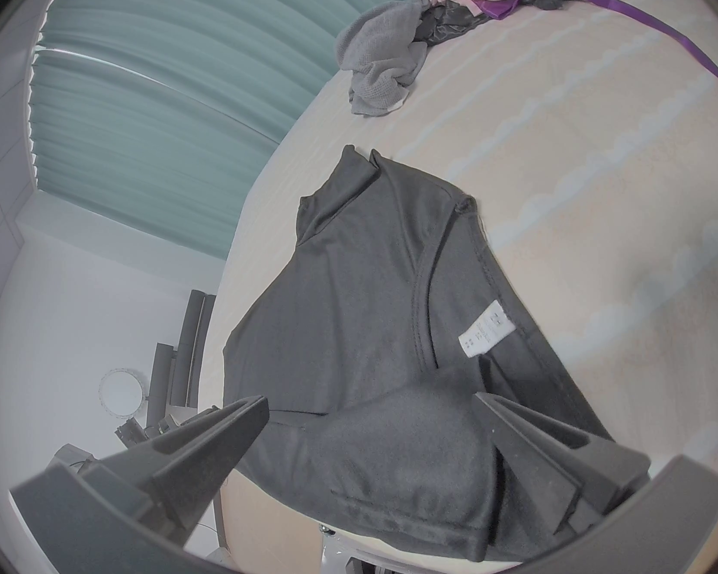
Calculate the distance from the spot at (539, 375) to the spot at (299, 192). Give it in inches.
It's about 18.9 inches.
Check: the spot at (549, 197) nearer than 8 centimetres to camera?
no
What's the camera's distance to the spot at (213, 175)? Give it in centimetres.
It's about 156.6 centimetres away.
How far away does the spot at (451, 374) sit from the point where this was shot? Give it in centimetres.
It's about 11.7 centimetres away.
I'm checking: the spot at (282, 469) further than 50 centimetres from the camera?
no
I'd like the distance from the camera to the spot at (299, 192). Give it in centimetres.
It's 44.3 centimetres away.
